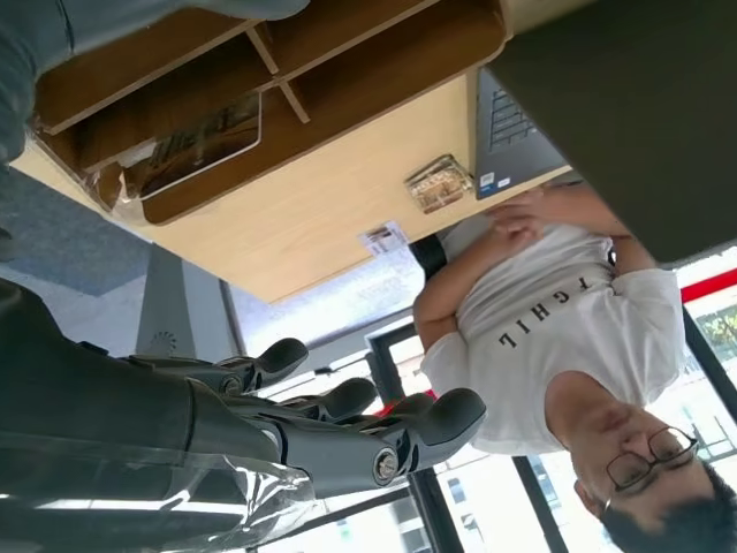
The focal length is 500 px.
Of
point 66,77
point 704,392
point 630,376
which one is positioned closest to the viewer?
point 66,77

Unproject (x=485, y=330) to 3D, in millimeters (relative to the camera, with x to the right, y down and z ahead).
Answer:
(231, 107, 998)

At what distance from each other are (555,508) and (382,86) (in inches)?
143.26

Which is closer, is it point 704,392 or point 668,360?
point 668,360

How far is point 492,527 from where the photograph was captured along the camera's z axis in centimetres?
330.2

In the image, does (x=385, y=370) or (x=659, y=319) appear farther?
(x=385, y=370)

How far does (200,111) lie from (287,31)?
2.08 inches

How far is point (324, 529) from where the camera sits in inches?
143.21

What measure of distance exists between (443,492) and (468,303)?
9.345 feet

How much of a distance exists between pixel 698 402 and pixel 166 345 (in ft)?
10.747

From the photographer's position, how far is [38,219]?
148.6 centimetres

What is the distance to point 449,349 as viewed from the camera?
1.016 meters

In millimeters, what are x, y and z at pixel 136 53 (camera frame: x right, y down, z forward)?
(-98, -94, 204)

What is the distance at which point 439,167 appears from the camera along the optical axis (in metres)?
0.567

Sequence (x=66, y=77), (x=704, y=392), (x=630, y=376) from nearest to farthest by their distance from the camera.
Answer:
(x=66, y=77), (x=630, y=376), (x=704, y=392)

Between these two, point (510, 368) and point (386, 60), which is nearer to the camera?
point (386, 60)

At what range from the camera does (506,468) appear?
3.421 meters

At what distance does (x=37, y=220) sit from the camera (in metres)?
1.492

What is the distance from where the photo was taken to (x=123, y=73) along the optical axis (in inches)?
8.04

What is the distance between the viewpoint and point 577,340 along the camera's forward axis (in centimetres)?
92.1

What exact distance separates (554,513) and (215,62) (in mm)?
3676

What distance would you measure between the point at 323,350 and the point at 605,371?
9.566 feet

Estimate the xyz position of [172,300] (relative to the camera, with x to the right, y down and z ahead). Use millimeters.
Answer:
(-569, 69, 1409)
